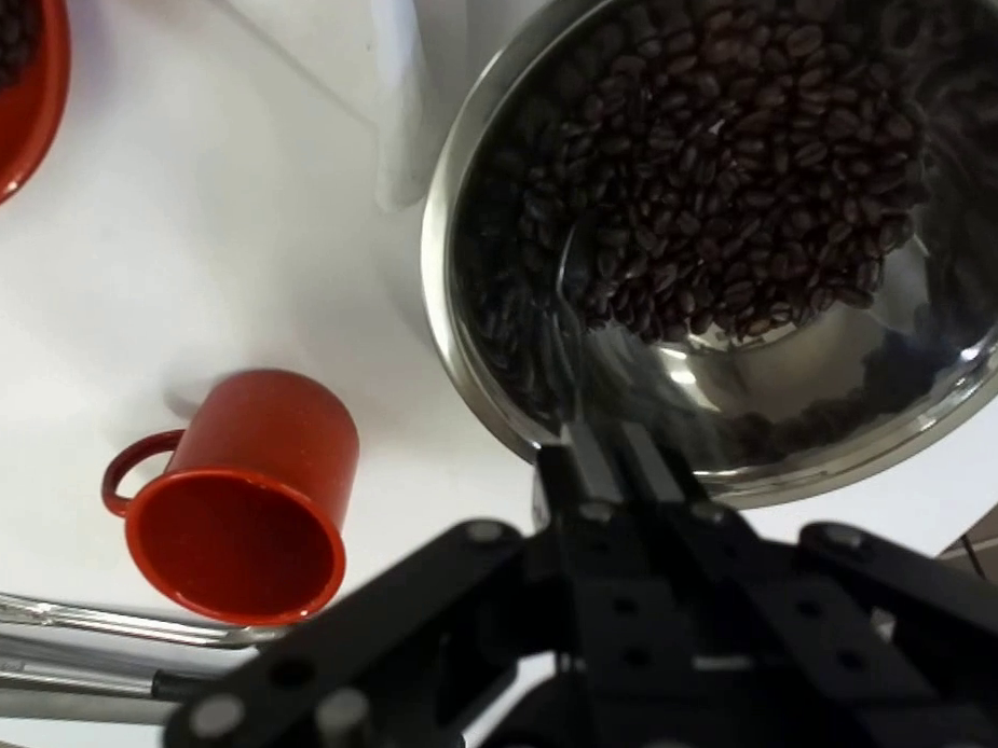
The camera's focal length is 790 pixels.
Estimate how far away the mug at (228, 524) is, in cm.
33.5
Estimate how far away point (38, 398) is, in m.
0.387
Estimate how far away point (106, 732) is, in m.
0.529
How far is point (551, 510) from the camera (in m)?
0.139
